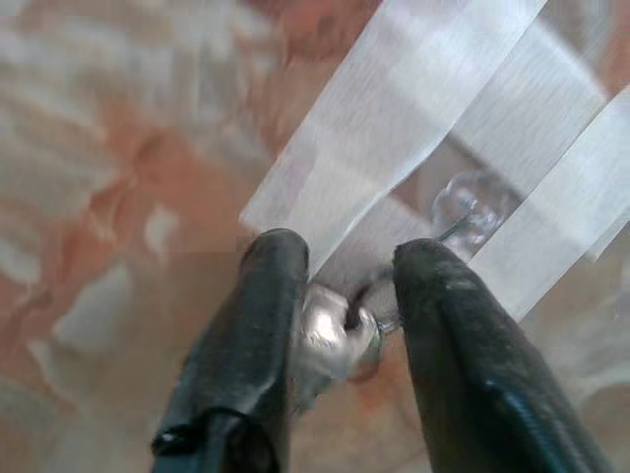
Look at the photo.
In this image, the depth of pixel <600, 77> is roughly 11.2 centimeters.
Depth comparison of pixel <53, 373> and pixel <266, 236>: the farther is pixel <53, 373>.
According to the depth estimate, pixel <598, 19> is 10.6 centimeters from the camera.
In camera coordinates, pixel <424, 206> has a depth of 12.2 centimeters.
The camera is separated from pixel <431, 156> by 11.6 centimeters.
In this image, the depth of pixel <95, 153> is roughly 10.5 centimeters.
